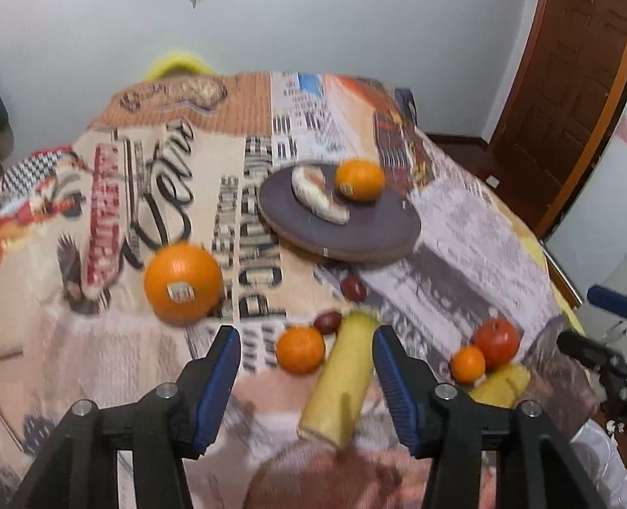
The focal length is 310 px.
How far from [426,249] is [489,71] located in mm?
2028

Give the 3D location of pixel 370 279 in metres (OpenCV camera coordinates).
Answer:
(0.057, 0.025, 0.295)

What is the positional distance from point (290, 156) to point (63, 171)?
0.331 meters

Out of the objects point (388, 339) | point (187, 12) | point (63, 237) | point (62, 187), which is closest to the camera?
point (388, 339)

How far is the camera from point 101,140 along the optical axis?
36.1cm

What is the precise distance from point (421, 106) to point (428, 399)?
6.345ft

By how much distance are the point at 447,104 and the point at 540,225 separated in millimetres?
1027

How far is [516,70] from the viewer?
4.813ft

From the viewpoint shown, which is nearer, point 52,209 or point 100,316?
point 100,316

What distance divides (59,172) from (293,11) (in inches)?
48.06

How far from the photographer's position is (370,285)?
0.290 metres

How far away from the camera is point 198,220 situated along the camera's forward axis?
1.043ft

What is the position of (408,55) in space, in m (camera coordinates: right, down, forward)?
(0.515, -1.075, 1.330)

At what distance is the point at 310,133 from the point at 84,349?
0.444 metres

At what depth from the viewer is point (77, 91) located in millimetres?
865

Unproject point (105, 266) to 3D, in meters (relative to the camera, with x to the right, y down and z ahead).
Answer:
(-0.214, 0.012, 0.261)

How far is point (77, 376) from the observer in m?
0.178

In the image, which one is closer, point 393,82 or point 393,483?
point 393,483

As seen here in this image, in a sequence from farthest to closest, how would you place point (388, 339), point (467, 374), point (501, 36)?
point (501, 36), point (467, 374), point (388, 339)

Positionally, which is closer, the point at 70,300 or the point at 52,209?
the point at 70,300

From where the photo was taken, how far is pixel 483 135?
77.43 inches

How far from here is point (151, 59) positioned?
3.088 feet

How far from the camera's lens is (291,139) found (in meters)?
0.471
